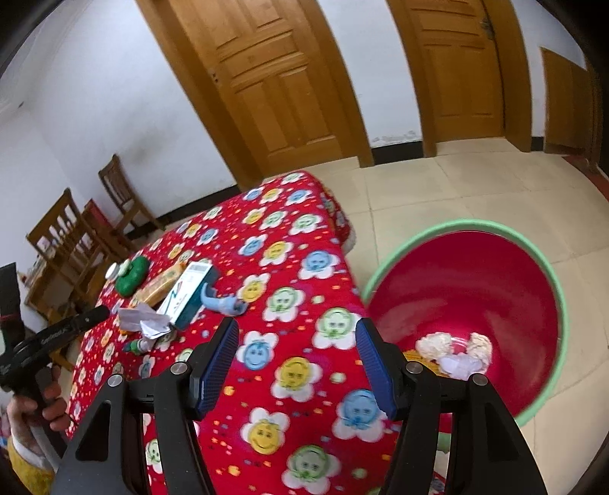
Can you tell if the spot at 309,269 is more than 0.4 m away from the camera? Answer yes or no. no
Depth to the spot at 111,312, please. 0.349 m
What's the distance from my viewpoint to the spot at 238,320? 0.223 m
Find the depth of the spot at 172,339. 0.236 m
